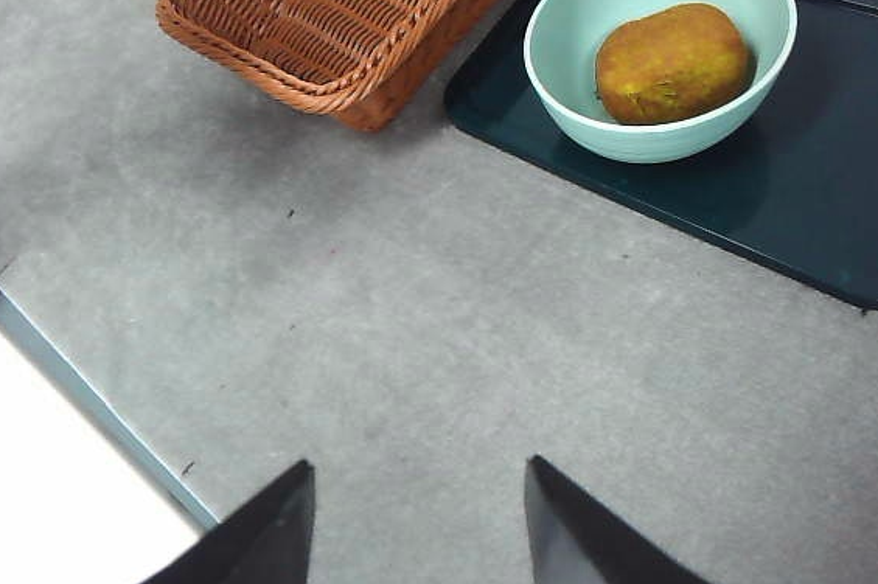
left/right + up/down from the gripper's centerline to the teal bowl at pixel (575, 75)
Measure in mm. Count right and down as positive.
85, -55
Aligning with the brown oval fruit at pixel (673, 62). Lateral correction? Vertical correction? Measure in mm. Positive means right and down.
120, -62
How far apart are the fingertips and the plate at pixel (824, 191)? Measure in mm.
290
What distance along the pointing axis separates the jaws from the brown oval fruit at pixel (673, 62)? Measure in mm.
246
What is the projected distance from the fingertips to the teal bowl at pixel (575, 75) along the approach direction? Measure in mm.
295
